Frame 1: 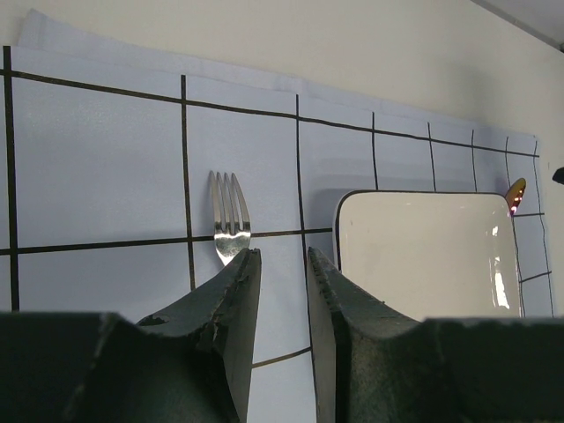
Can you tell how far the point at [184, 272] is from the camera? Approx. 19.9 centimeters
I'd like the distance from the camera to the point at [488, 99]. Approx. 42.3 centimeters
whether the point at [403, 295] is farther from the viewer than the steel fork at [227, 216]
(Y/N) Y
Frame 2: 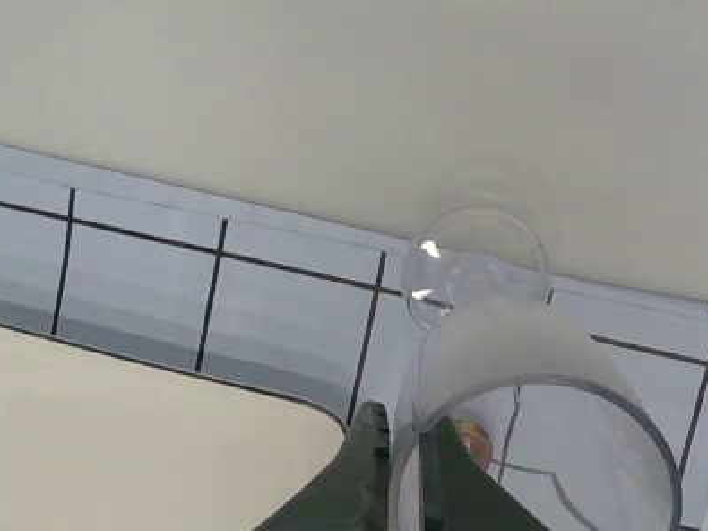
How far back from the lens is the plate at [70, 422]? Approx. 36.7 centimeters
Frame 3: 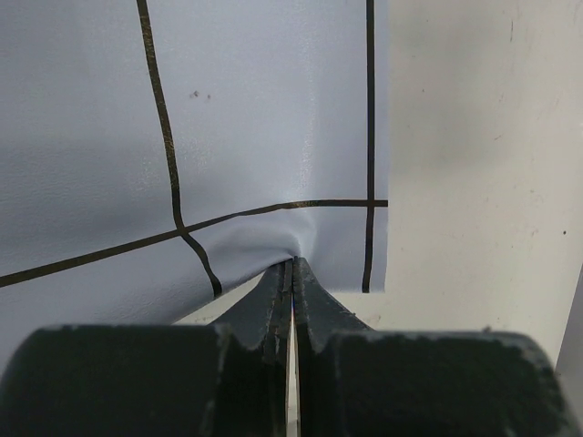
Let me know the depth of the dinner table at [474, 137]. Approx. 23.3 centimeters
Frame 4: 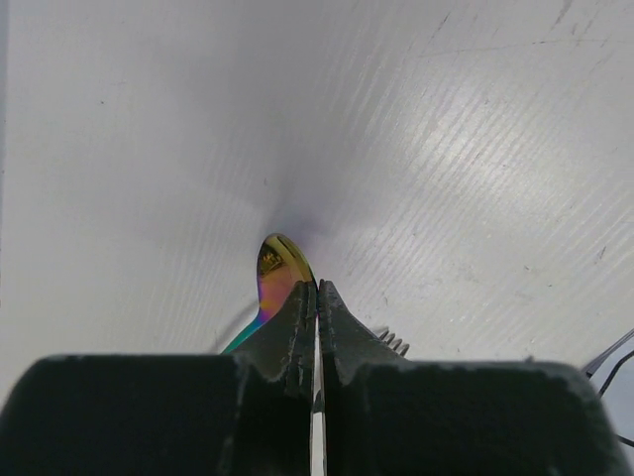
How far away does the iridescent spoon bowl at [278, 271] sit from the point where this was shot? Approx. 16.6 centimeters
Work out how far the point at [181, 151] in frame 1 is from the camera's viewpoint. Approx. 20.4 centimeters
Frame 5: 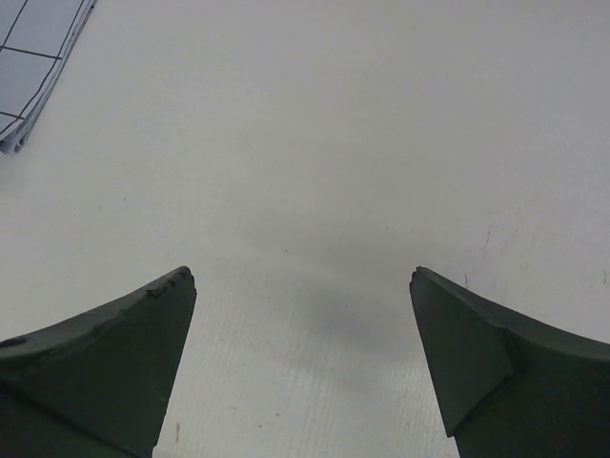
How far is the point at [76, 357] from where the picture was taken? Approx. 7.3 centimeters
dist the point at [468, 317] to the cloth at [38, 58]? Approx. 52.3 centimeters
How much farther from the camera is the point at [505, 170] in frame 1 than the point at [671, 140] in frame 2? 10.6 centimeters
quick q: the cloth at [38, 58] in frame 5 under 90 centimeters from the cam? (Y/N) Y
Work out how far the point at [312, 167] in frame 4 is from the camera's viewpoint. Approx. 15.3 centimeters
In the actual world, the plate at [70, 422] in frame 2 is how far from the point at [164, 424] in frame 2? Approx. 5.1 centimeters
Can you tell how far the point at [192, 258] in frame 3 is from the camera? Approx. 13.4 centimeters
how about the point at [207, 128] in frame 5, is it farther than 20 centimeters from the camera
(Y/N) Y
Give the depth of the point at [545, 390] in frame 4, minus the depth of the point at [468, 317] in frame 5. -6.8 centimeters
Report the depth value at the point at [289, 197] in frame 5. Approx. 33.5 centimeters
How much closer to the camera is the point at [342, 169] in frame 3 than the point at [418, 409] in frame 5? 11.2 centimeters
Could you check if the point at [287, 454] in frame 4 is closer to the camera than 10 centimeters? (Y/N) Y
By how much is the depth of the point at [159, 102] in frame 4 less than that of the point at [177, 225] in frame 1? 5.3 centimeters
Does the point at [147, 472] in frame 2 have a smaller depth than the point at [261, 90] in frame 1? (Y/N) N
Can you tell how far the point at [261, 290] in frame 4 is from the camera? Approx. 17.8 centimeters
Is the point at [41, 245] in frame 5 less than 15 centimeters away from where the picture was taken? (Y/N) N
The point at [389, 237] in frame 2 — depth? Approx. 34.8 centimeters
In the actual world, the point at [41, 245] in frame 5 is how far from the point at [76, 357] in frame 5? Approx. 36.4 centimeters
